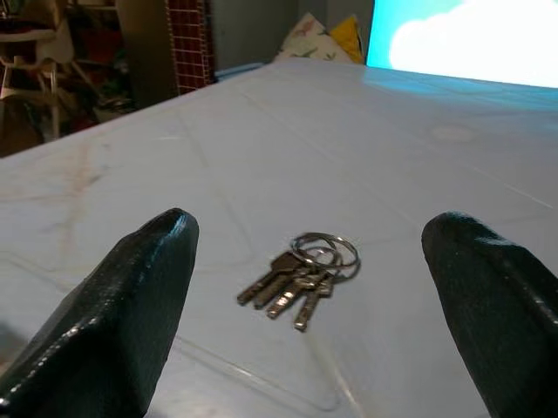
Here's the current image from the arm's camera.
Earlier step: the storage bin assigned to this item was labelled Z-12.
> Report the point-to-point distance between the spot at (243, 252) and the spot at (111, 210). Answer in centimeters.
11.1
> Find the distance between the spot at (146, 283) and the camera. Answer in centimeters.
6.7
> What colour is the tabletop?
White
> depth check: the spot at (243, 252) vs the spot at (326, 324), which is farther
spot at (243, 252)
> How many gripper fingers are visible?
There are two gripper fingers visible.
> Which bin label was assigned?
Bin Z-12
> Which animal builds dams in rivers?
The beaver
> I'm trying to figure out if the keys at (299, 278) or the spot at (111, 210) is closer to the camera. Which?
keys at (299, 278)
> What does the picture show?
A small bunch of metal keys lies on a table between dark gripper tips, with a bright screen and some clutter in the background.
